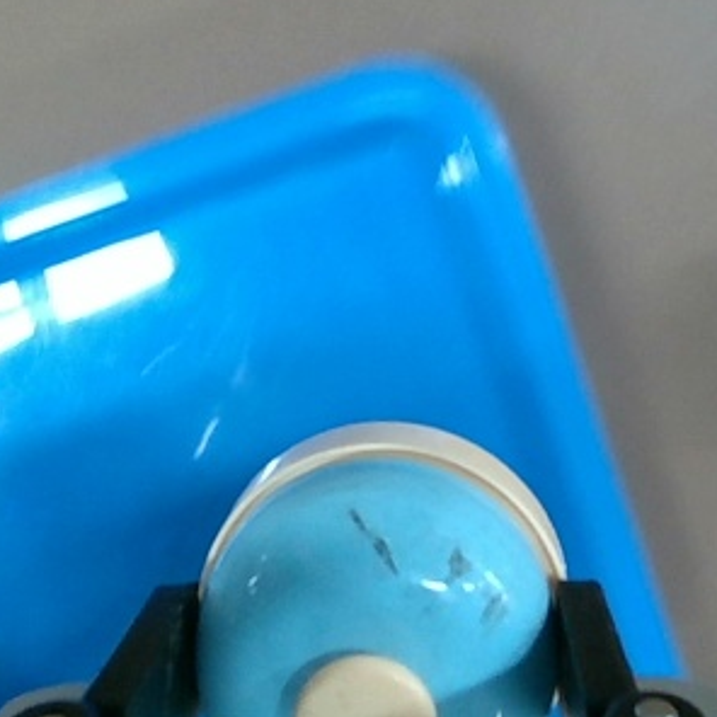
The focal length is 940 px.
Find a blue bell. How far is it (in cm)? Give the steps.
Pixel: (376, 664)
Edges: (201, 621), (552, 643)
Span in pixels = sqrt((552 - 201)^2 + (643 - 621)^2) = 352 px
True span: about 5.2 cm
Depth = focal length * true span / span in pixels = 940 * 5.2 / 352 = 13.9 cm
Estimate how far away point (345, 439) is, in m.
0.156
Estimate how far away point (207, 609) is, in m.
0.142
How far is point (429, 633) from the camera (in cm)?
13.0
